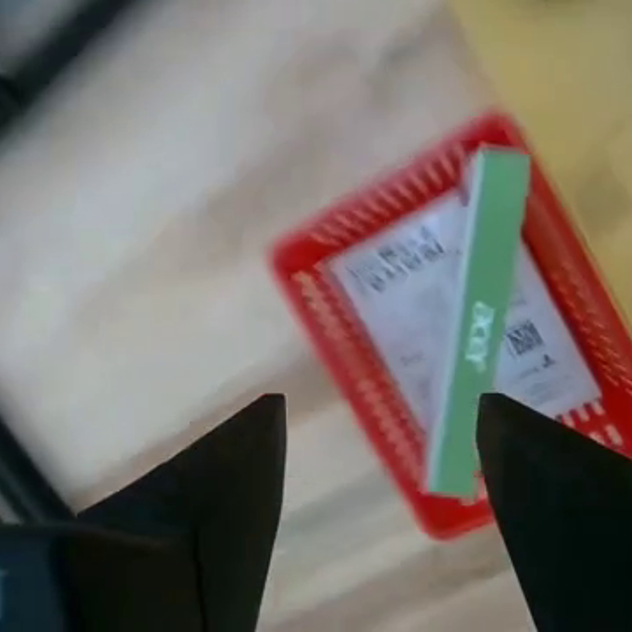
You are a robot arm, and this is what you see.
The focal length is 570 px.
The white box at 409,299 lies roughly 0.175 meters from the fingertips.
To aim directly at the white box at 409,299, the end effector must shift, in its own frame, down.
